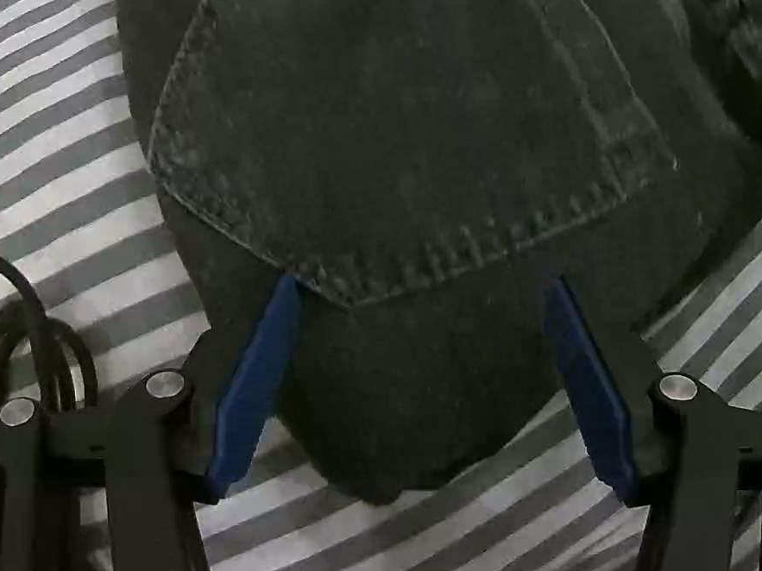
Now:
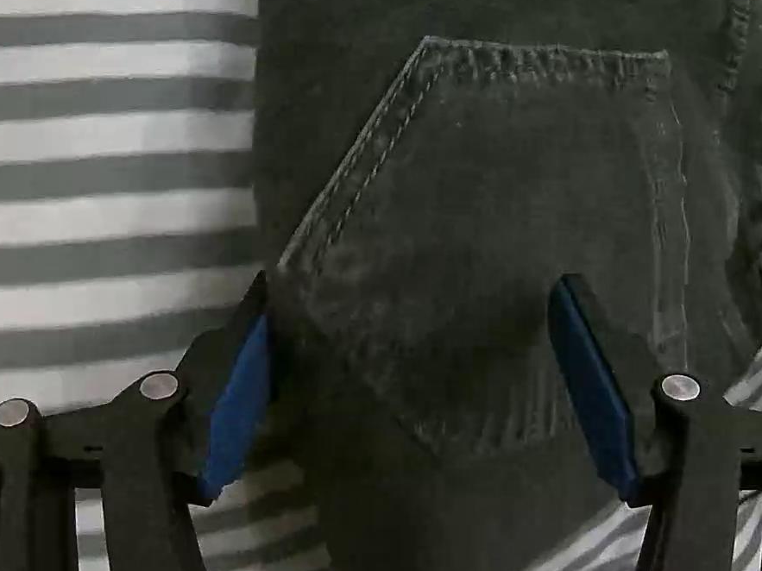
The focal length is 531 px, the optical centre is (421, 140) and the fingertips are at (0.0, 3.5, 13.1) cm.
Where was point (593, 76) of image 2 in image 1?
out of view
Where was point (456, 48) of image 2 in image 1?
out of view
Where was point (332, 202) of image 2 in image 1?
[166, 111]
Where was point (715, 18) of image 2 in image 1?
out of view
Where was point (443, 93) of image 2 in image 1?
[238, 3]
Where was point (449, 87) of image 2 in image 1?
out of view
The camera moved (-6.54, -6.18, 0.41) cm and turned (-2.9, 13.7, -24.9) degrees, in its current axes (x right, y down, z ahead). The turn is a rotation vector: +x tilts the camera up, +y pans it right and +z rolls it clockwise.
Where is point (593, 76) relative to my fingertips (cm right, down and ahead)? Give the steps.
Same point in image 1: out of view, so can't triangulate
Estimated depth ≈ 16.3 cm
Right of the camera ≈ 5.5 cm
Down from the camera ≈ -2.1 cm
Offset = (right, down, depth) - fingertips = (5.5, -2.1, 16.3) - (0.0, 3.5, 13.1) = (5.5, -5.6, 3.2) cm
Would closing now pinch that exact spot? no
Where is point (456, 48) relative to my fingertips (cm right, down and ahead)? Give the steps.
Same point in image 1: out of view, so can't triangulate
Estimated depth ≈ 13.9 cm
Right of the camera = (x - centre x) × depth / focal length = (456 - 421) × 13.9 / 531 = 0.9 cm
Down from the camera = (y - centre y) × depth / focal length = (48 - 140) × 13.9 / 531 = -2.4 cm
Offset = (right, down, depth) - fingertips = (0.9, -2.4, 13.9) - (0.0, 3.5, 13.1) = (0.9, -5.9, 0.8) cm
Would closing now pinch that exact spot? no
